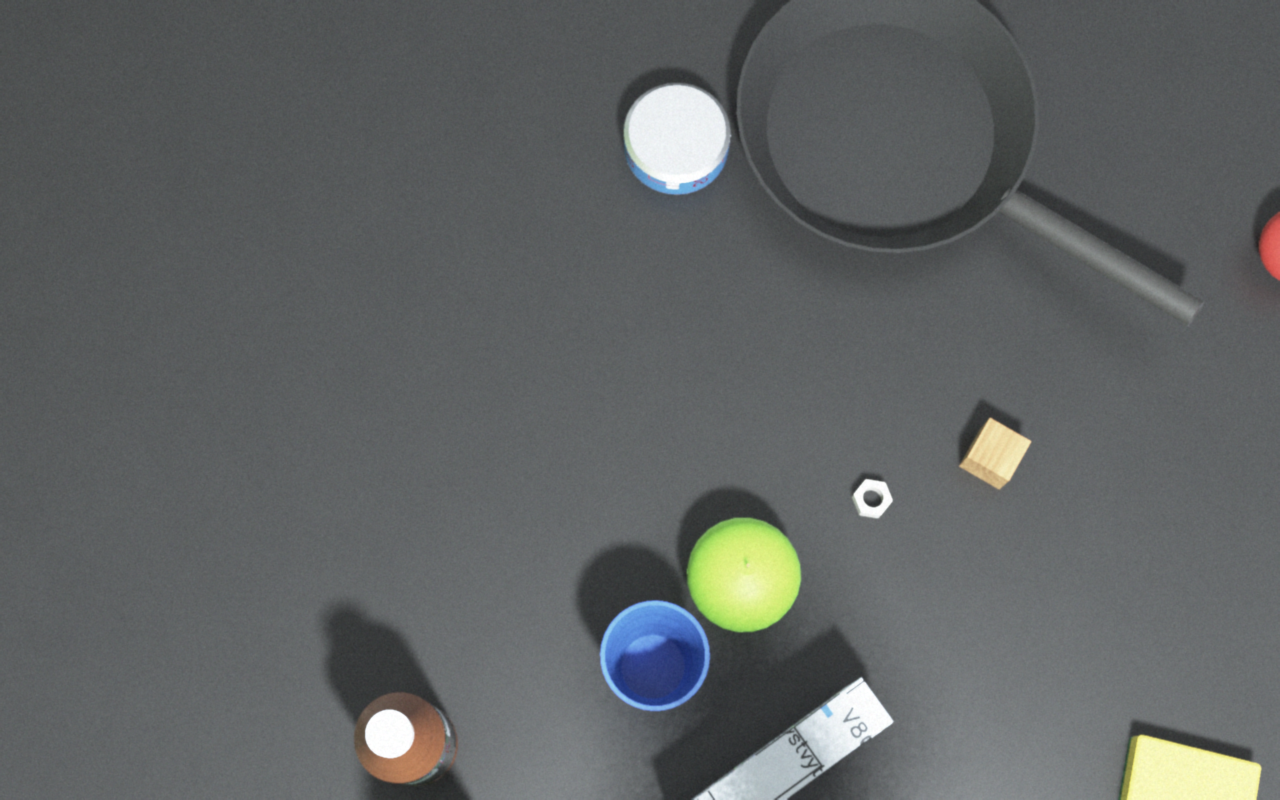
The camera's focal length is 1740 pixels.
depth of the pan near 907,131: 5 feet.
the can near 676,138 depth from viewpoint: 5 feet.
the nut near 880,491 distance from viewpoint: 4 feet.
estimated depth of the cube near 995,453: 4 feet.
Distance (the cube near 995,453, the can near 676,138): 1 foot.
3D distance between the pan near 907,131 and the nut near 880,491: 1 foot.
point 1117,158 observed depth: 5 feet.
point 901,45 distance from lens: 5 feet.
